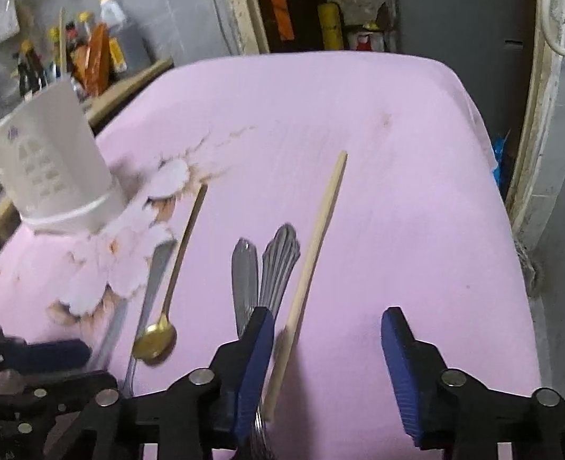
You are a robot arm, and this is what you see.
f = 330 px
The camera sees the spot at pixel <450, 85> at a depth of 11.8 inches.
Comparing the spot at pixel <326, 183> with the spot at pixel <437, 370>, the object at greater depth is the spot at pixel <326, 183>.
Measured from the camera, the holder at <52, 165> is 8.5 inches away.
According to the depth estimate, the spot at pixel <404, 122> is 9.6 inches from the camera.
